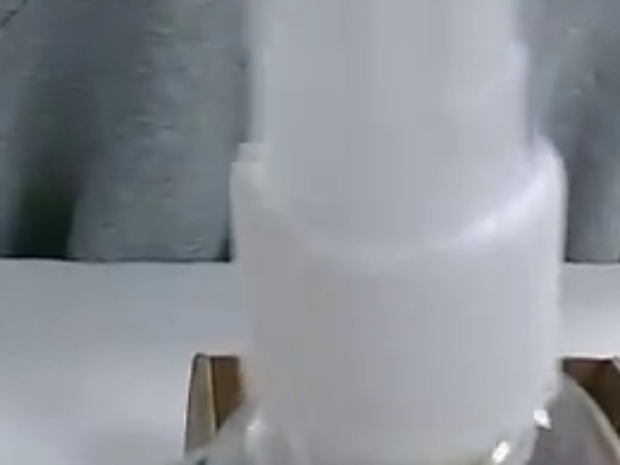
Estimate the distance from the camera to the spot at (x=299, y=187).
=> 11cm
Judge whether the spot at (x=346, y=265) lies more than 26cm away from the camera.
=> no
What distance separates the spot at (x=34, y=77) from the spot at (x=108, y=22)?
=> 5cm
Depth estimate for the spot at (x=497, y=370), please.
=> 11cm
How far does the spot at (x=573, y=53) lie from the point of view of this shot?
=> 58cm
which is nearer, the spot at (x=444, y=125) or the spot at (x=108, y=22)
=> the spot at (x=444, y=125)
